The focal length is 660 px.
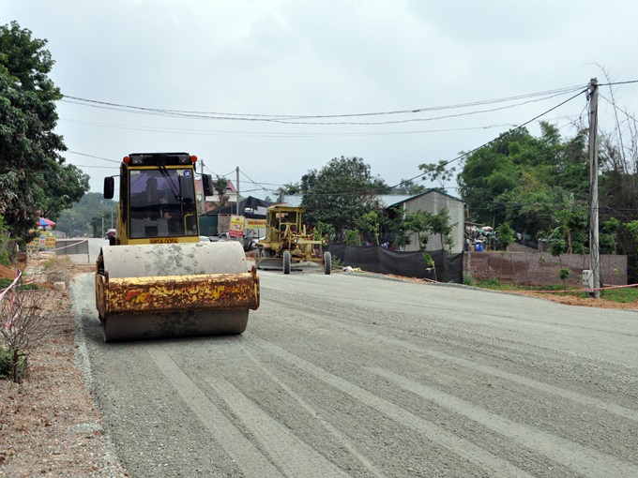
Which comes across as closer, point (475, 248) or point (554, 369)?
point (554, 369)

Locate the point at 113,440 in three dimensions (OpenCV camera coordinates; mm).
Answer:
(-1606, 1576, 5121)

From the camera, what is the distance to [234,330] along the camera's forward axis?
966 centimetres

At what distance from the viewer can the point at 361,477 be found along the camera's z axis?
4.39 m

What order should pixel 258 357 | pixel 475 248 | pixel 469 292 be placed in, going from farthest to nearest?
1. pixel 475 248
2. pixel 469 292
3. pixel 258 357

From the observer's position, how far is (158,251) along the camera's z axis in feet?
30.8

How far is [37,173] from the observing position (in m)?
26.1

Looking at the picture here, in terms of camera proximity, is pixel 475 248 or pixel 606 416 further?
pixel 475 248

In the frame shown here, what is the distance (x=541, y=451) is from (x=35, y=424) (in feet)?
13.4

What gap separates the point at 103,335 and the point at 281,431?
550 cm

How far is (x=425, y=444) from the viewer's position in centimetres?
503

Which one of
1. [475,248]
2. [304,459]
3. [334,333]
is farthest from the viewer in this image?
[475,248]

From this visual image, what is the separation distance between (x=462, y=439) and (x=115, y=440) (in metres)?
2.71

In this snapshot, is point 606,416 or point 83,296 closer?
point 606,416

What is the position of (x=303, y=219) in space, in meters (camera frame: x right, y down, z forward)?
(-1.19, -1.47, 50.06)

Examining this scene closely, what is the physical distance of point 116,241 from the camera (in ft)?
42.6

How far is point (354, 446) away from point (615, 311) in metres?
12.3

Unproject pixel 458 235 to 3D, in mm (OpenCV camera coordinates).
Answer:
(10221, -241, 48169)

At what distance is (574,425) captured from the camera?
5.54m

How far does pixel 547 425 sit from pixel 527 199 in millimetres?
50052

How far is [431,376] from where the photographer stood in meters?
7.28

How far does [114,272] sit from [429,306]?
7780 mm

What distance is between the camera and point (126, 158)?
1188cm
